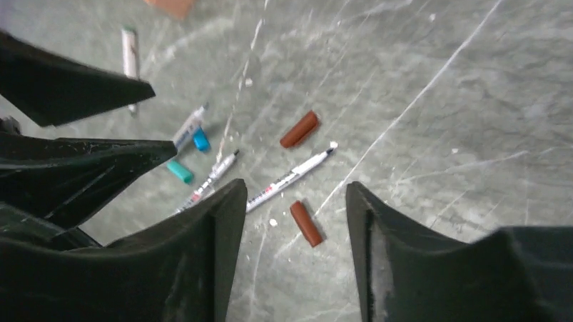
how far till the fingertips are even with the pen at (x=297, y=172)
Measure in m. 0.085 m
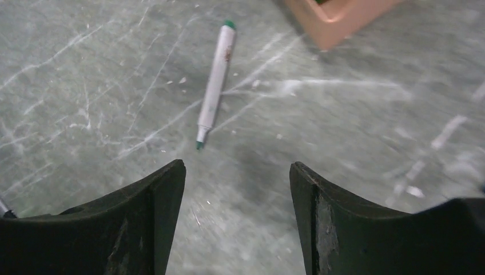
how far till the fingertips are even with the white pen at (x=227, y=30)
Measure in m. 0.124 m
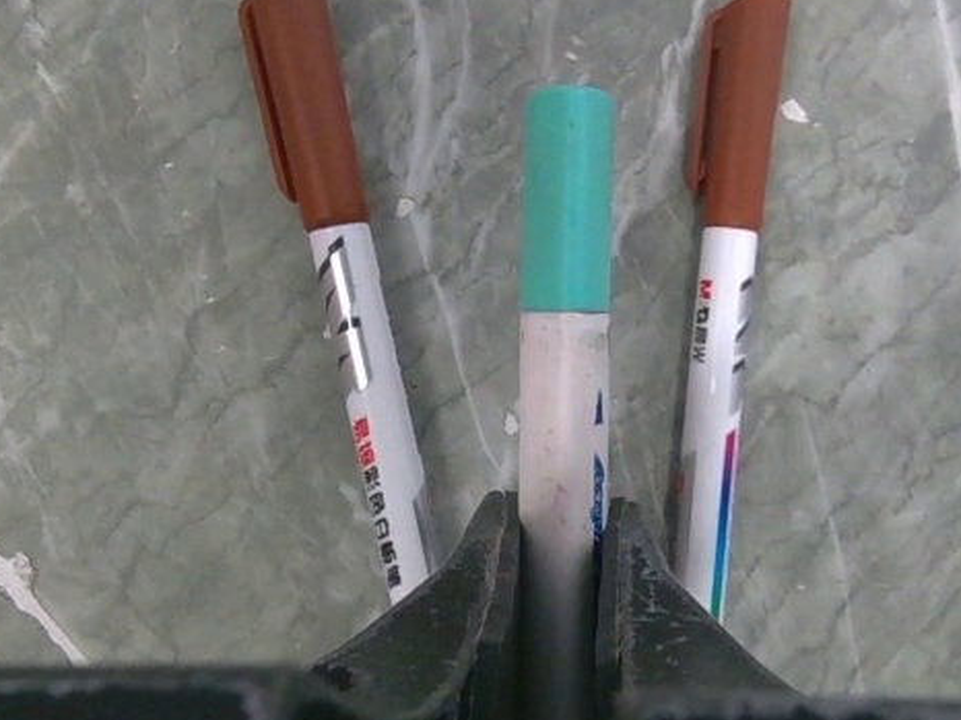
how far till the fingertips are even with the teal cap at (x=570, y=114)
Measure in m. 0.021 m
